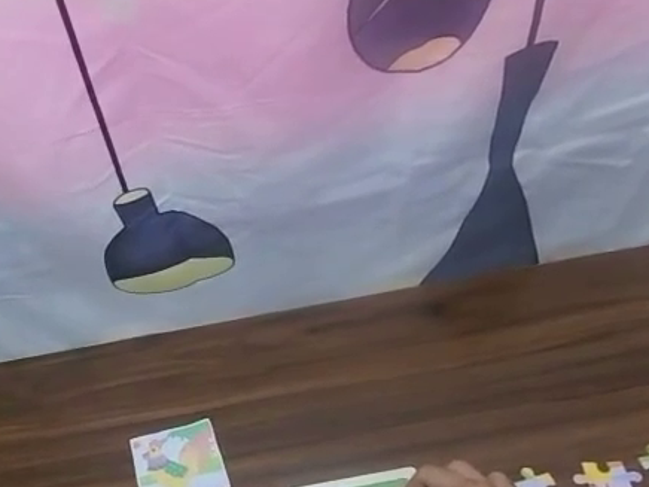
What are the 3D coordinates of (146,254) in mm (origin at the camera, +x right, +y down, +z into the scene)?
(-149, 9, 580)

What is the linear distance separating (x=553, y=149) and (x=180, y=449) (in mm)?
420

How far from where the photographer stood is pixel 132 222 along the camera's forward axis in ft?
1.797

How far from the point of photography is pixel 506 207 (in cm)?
66.6

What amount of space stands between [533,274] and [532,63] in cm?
26.9

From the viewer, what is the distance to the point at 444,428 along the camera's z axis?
2.020 feet

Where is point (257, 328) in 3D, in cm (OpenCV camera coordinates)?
(-6.8, 9.5, 71.0)

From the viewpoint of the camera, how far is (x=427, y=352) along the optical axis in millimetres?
677

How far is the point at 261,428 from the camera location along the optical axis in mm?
617

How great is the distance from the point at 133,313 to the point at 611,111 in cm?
44.6

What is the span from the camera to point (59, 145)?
1.578ft

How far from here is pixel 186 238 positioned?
1.921 ft

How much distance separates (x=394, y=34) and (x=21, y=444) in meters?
0.502

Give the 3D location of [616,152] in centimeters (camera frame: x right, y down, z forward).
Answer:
(23.3, -7.8, 64.0)

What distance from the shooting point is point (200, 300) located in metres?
0.668

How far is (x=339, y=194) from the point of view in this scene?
59.5 centimetres

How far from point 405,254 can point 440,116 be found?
17.0 cm
